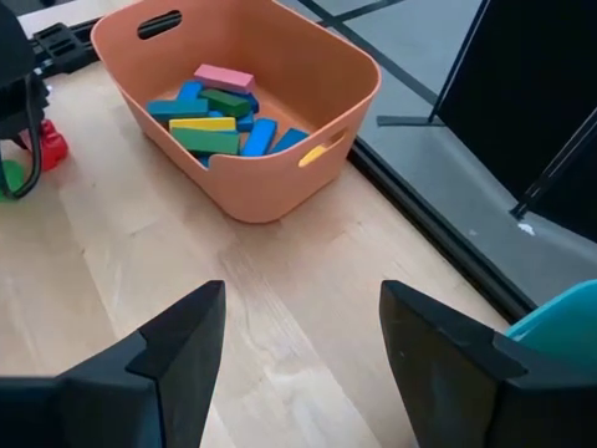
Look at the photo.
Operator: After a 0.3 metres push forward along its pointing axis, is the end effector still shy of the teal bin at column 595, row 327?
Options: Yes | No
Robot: No
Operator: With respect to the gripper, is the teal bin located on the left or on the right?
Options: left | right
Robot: right
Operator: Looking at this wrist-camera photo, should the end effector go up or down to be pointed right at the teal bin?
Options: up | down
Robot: down
